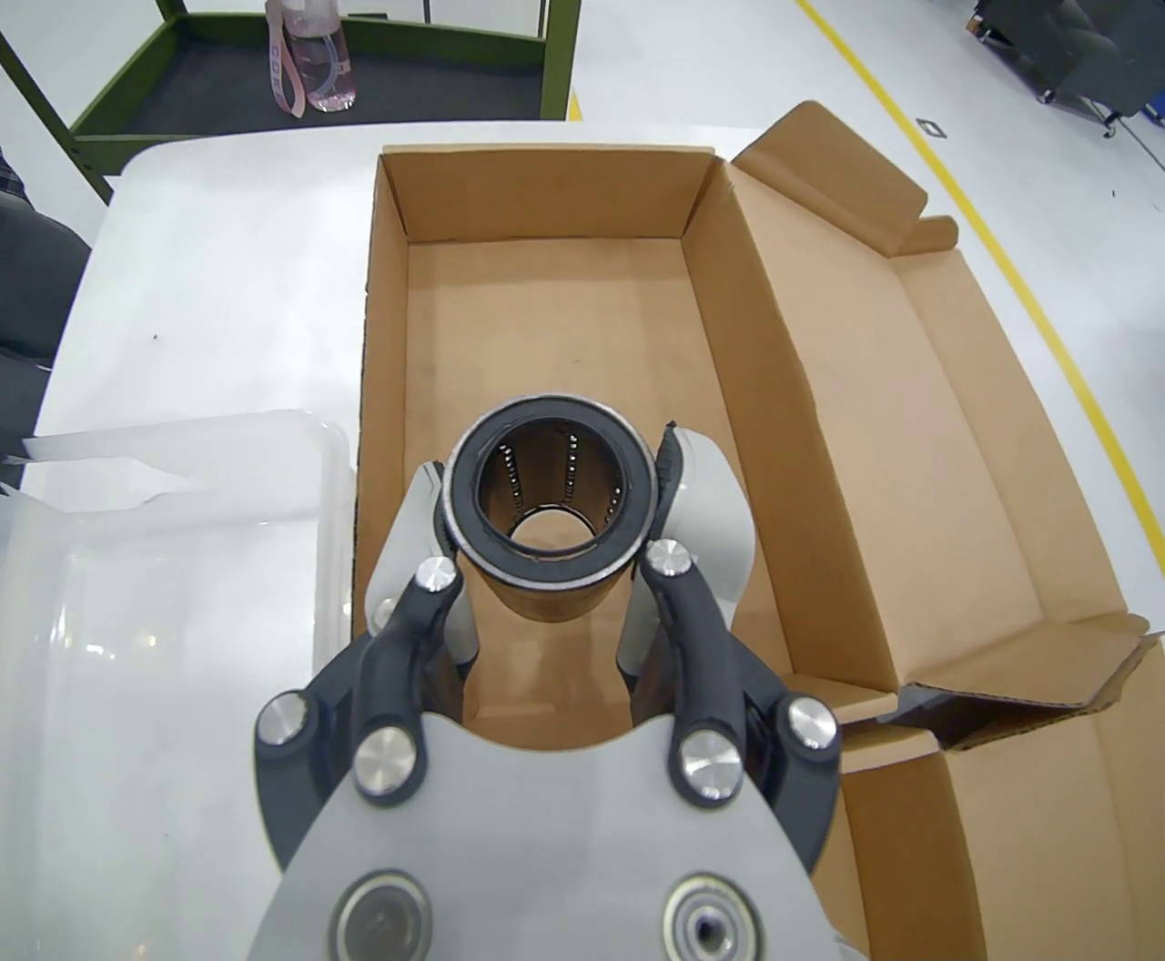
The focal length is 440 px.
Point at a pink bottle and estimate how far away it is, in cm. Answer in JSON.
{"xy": [310, 55], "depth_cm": 57.9}
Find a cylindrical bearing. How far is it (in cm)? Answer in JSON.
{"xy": [544, 561], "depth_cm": 10.0}
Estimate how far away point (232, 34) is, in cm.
65.1
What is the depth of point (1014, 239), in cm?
140.8
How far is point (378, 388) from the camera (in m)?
0.214
